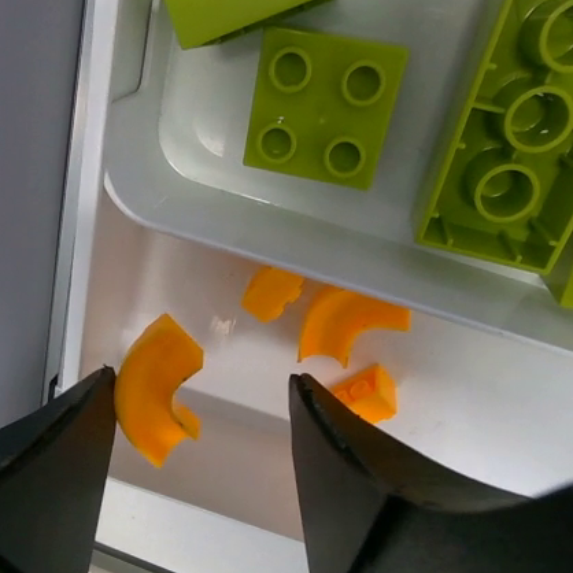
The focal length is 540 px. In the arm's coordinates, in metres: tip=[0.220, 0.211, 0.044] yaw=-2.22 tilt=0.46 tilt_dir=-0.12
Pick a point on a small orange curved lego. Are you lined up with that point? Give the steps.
Small orange curved lego: pixel (165, 355)
Spot straight below the gripper: (230, 324)
Offset right in the picture ≈ -0.006 m
Offset up in the picture ≈ 0.013 m, ignoring height (the point only appears below the landing spot because of the viewpoint)
Picture right, in the arm's axes = (cos(yaw), sin(yaw)) = (cos(-2.22), sin(-2.22)) = (-0.605, -0.797)
Picture up, in the arm's axes = (-sin(yaw), cos(yaw)) = (0.797, -0.605)
Move = offset right × picture right + offset up × picture up = -0.006 × (-0.605, -0.797) + 0.013 × (0.797, -0.605) = (0.014, -0.003) m
Target = tip + move = (0.220, 0.211) + (0.014, -0.003) = (0.234, 0.208) m
Length of the move = √(0.014² + (-0.003)²) = 0.014 m
Lined up (within 0.02 m)? 0.014 < 0.02, so yes
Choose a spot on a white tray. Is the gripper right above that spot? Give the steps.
White tray: pixel (177, 177)
Spot straight below the gripper: (230, 324)
Offset right in the picture ≈ -0.015 m
Offset up in the picture ≈ 0.049 m
Picture right, in the arm's axes = (cos(yaw), sin(yaw)) = (cos(-2.22), sin(-2.22)) = (-0.605, -0.797)
Picture up, in the arm's axes = (-sin(yaw), cos(yaw)) = (0.797, -0.605)
Move = offset right × picture right + offset up × picture up = -0.015 × (-0.605, -0.797) + 0.049 × (0.797, -0.605) = (0.048, -0.018) m
Target = tip + move = (0.220, 0.211) + (0.048, -0.018) = (0.268, 0.193) m
Length of the move = √(0.048² + (-0.018)²) = 0.051 m
Lined up (within 0.02 m)? 0.051 ≥ 0.02, so no
